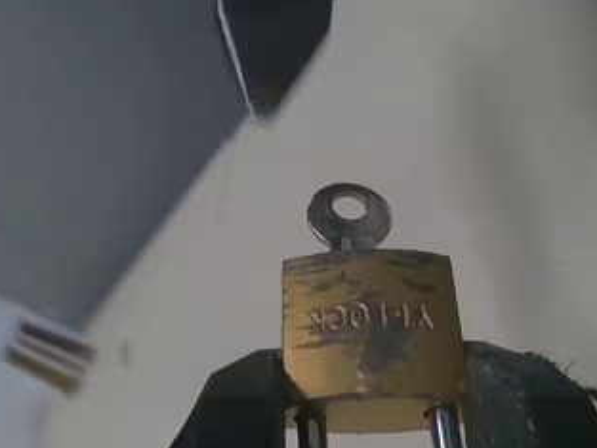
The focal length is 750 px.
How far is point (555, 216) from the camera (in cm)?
23.9
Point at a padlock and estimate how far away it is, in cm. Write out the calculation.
Pixel: (372, 338)
Edge pixels: (290, 384), (464, 358)
Span in the image = √((464 − 290)² + (384 − 358)²) = 176 px
Real span ≈ 2.2 cm
Depth = focal length × real span / span in the image = 750 × 2.2 / 176 = 9.4 cm
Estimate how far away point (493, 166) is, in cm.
28.5
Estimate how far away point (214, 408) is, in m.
0.082
